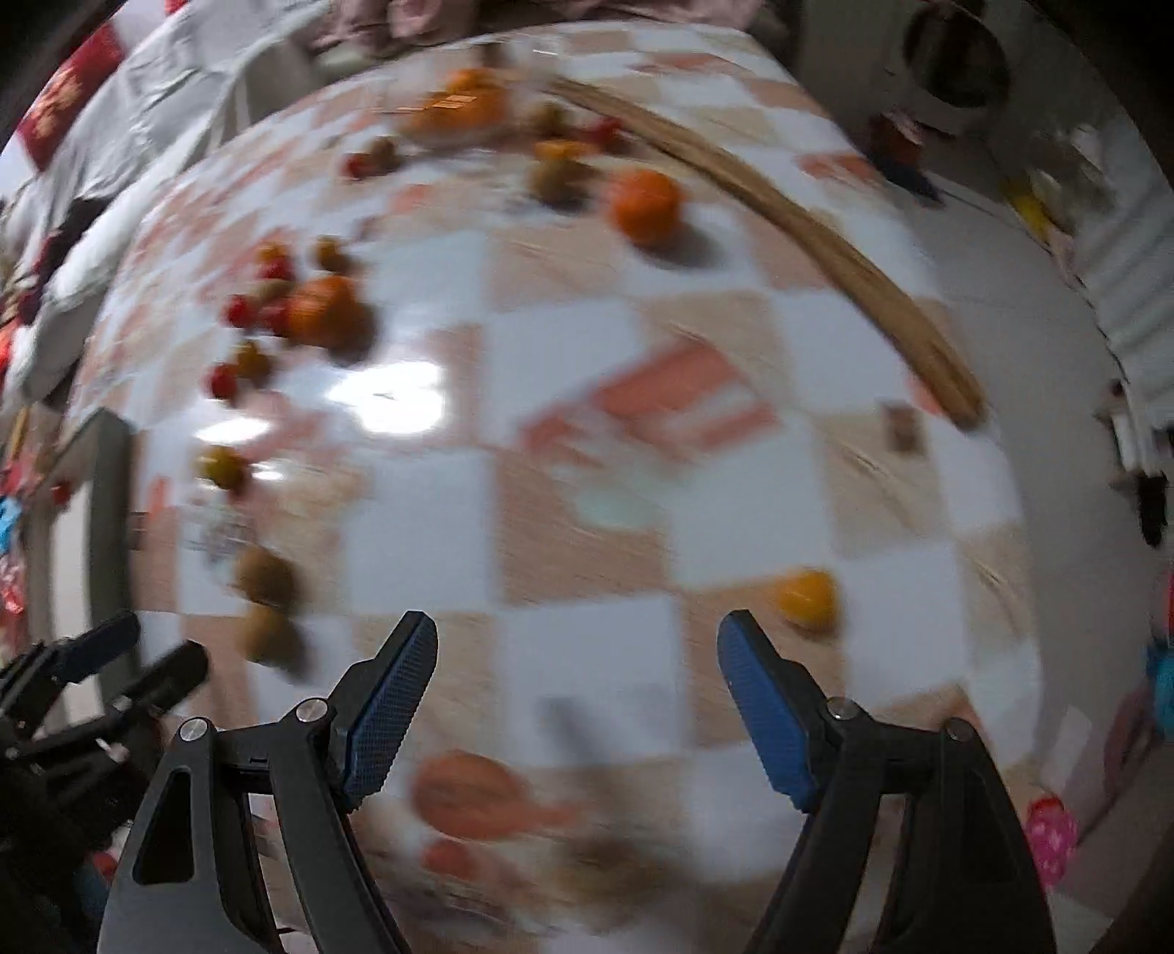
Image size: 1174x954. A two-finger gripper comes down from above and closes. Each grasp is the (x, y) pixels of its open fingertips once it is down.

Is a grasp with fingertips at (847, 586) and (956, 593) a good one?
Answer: No

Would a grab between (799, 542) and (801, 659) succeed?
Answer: Yes

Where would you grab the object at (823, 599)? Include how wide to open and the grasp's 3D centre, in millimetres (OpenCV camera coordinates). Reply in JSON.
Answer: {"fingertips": [[800, 655], [803, 544]], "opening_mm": 41, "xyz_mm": [83, 36, 148]}

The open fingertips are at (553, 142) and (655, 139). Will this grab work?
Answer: Yes

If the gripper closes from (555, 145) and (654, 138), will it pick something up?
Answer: Yes

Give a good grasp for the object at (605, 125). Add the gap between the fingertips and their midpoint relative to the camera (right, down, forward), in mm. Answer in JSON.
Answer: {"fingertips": [[565, 139], [644, 142]], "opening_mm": 48, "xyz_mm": [17, -218, 208]}

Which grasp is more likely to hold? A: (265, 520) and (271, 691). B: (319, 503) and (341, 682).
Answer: A

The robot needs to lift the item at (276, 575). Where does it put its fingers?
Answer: [[243, 608], [306, 601]]

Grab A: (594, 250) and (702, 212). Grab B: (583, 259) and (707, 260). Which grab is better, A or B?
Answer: A

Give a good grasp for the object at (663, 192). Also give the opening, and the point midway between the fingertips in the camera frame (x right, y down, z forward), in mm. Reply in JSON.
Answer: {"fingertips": [[586, 221], [702, 228]], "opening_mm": 56, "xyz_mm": [33, -133, 186]}

